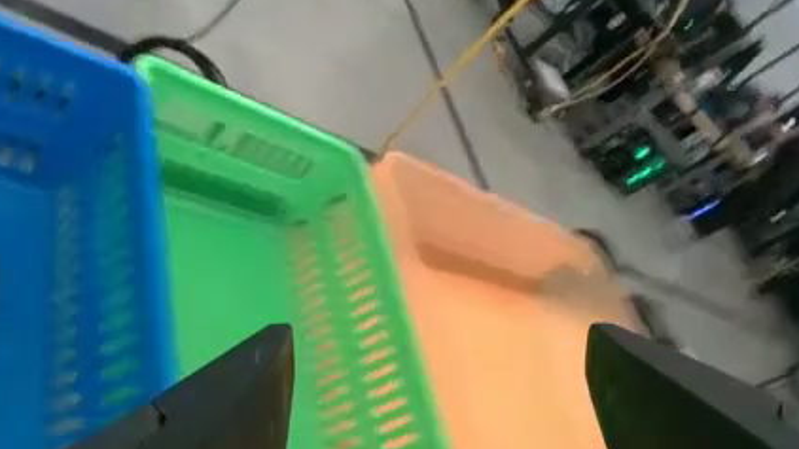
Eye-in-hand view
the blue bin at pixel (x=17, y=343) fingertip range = 14.1 centimeters
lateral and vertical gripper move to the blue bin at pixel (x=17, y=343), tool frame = left: 12.0 centimeters, down: 3.7 centimeters
